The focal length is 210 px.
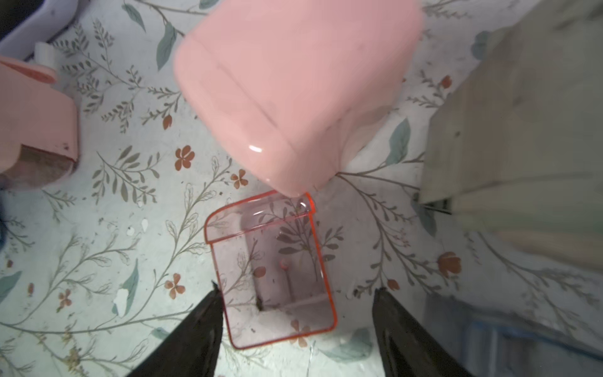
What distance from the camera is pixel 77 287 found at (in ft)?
0.49

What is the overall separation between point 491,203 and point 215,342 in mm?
113

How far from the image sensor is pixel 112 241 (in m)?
0.15

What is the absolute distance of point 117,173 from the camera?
15.8 centimetres

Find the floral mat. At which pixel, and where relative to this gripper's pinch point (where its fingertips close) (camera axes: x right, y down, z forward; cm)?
(97, 228), offset (-14.7, -2.1, 5.8)

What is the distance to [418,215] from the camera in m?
0.12

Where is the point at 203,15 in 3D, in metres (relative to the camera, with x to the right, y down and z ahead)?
(-0.077, -0.126, 0.168)

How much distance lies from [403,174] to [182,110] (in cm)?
15.8

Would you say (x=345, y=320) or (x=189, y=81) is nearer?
(x=189, y=81)

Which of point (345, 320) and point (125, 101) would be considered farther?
point (125, 101)

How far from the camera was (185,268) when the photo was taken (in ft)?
0.45

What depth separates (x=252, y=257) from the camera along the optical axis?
130 millimetres

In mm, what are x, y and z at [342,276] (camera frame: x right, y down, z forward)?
(25, 48, 120)

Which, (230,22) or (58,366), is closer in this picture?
(230,22)

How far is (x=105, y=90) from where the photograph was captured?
173 mm

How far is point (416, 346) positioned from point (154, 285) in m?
0.15

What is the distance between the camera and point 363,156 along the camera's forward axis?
0.13m

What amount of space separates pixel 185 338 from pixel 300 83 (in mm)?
85
